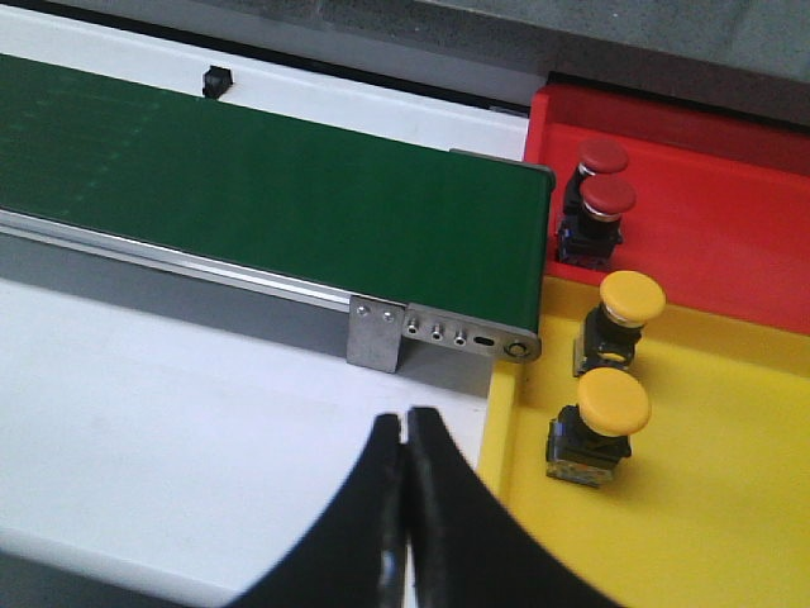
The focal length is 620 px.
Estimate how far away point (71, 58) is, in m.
0.610
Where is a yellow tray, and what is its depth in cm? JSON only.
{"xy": [699, 522], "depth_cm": 36.0}
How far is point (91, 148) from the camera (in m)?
0.420
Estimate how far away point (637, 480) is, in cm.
37.3
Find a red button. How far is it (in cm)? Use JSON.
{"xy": [600, 155], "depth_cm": 45.6}
